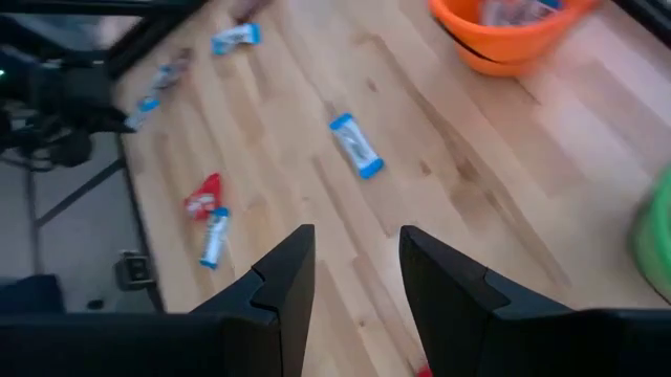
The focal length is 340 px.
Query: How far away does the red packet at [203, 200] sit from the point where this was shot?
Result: Approx. 52.8 centimeters.
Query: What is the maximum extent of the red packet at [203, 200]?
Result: Approx. 6.6 centimeters.
